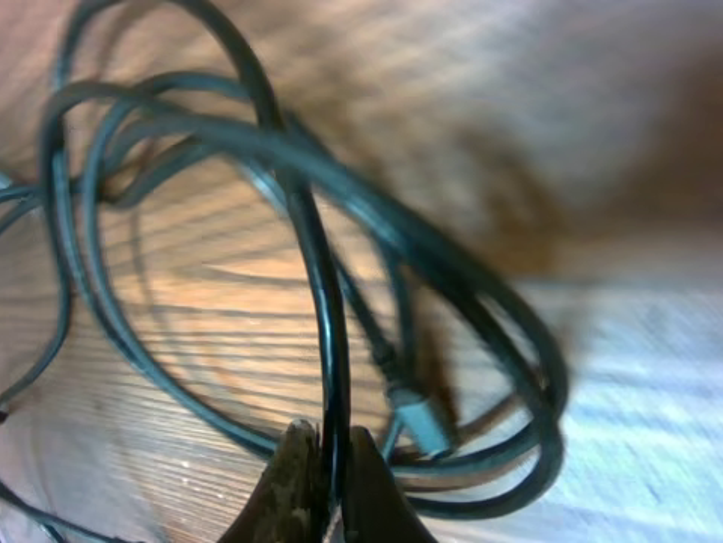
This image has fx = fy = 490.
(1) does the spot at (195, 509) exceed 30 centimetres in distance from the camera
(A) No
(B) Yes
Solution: (A)
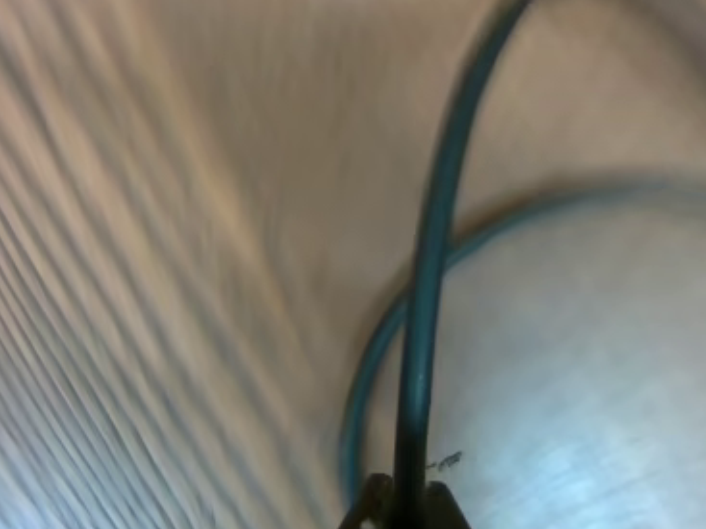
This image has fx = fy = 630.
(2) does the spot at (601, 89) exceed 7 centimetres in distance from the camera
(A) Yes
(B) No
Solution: (A)
